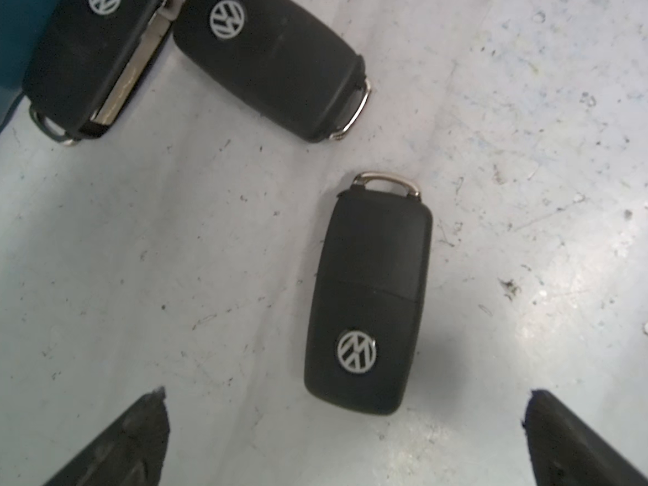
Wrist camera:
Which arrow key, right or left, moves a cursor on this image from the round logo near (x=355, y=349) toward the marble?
Right
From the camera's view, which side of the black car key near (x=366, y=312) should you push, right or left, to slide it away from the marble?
Right
